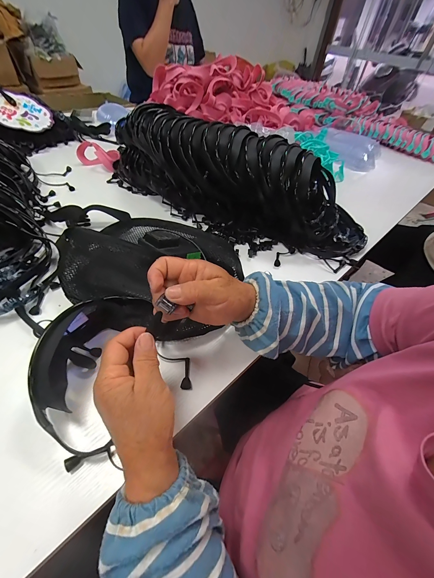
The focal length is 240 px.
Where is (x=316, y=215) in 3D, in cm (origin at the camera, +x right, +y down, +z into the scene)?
(19.7, -14.6, 48.0)

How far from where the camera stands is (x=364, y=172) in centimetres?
75.5

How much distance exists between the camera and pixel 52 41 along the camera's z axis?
1580mm

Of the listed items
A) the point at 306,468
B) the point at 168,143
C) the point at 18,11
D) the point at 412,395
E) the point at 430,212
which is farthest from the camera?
the point at 18,11

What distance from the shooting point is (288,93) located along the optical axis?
110.5 centimetres

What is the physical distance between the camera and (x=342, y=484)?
0.635ft

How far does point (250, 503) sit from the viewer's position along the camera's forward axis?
28.1cm

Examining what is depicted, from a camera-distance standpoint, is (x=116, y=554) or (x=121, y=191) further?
(x=121, y=191)

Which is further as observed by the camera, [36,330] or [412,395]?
[36,330]

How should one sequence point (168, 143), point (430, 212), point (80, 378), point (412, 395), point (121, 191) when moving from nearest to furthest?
point (412, 395) < point (80, 378) < point (168, 143) < point (121, 191) < point (430, 212)

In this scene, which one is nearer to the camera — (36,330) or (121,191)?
(36,330)

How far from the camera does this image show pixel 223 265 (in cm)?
41.0

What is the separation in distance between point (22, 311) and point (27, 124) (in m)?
0.631

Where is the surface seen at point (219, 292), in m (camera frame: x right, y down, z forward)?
(0.003, 0.004, 0.231)

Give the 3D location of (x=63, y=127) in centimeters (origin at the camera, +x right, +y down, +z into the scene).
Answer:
(-45.2, -47.7, 71.4)

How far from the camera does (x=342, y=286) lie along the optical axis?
1.058ft

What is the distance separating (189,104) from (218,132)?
407mm

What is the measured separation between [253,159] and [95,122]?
0.791 m

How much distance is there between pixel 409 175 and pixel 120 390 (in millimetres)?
1066

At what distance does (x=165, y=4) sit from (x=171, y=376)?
1452mm

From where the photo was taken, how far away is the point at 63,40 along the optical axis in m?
1.645

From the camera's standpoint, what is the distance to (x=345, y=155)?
2.565 ft

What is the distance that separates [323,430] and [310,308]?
0.416 ft
